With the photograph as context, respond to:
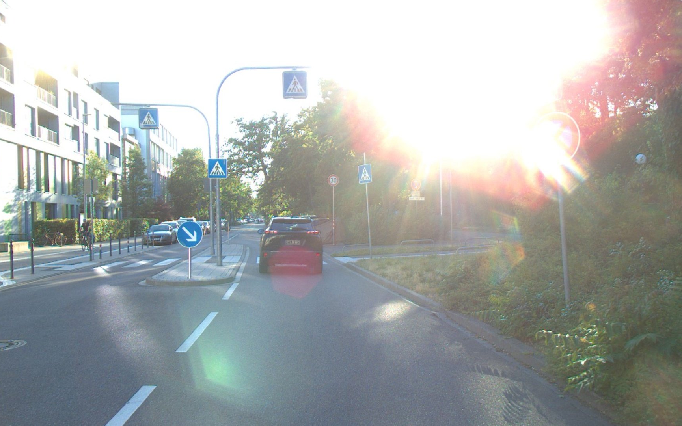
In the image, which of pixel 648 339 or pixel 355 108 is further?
pixel 355 108

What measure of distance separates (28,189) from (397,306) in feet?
141

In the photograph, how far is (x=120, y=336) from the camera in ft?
25.6

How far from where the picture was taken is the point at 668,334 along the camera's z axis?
184 inches

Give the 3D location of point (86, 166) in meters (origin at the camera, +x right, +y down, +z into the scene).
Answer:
(-21.43, -3.77, 53.61)

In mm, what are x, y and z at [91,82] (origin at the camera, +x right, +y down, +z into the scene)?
(-27781, -13859, 70844)

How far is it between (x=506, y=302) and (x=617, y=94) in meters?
9.37

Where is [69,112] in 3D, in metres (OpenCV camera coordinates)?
(-24.14, -8.54, 56.66)

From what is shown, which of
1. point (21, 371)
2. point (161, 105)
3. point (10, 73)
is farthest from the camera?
point (10, 73)

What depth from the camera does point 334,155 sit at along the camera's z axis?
41675 millimetres

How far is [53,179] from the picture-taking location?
51.5 metres

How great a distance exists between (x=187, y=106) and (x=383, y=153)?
1662 centimetres

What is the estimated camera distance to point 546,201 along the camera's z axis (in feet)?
45.0

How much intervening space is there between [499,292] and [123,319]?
5.34 meters

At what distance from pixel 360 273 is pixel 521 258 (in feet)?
22.2

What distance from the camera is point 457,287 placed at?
10.5 metres

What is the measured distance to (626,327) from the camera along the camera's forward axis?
4821 mm

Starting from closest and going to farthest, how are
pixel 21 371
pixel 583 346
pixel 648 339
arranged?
pixel 648 339
pixel 583 346
pixel 21 371

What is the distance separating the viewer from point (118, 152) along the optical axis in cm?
7589

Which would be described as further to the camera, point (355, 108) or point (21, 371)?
point (355, 108)

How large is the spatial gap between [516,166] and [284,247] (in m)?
35.2

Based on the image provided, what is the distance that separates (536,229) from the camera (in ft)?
46.1

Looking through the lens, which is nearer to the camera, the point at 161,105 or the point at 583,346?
the point at 583,346
